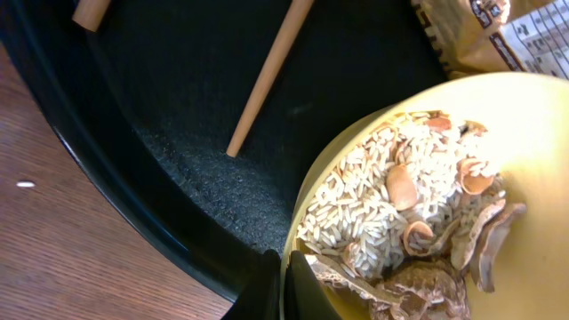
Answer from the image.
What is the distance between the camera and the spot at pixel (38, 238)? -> 0.131 m
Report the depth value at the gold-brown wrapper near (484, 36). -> 0.103 m
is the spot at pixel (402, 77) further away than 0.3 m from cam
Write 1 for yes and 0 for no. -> 0
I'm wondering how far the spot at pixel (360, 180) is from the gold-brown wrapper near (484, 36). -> 0.069 m
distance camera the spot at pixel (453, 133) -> 0.117 m
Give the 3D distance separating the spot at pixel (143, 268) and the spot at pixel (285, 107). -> 0.103 m
